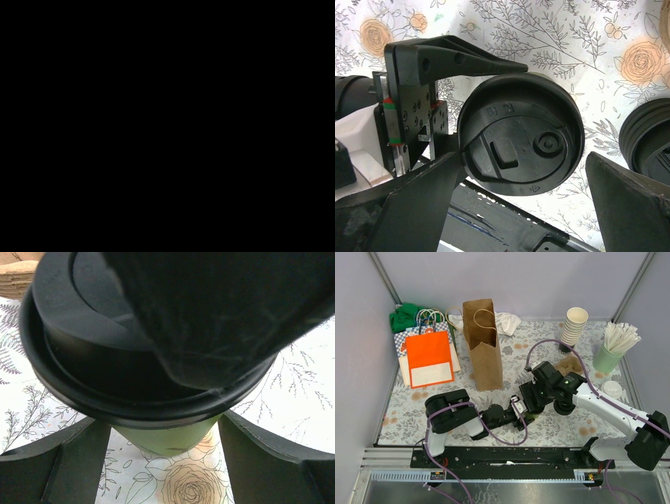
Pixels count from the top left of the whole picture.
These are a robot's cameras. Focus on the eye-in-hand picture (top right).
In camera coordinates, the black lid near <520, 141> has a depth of 14.2 cm.
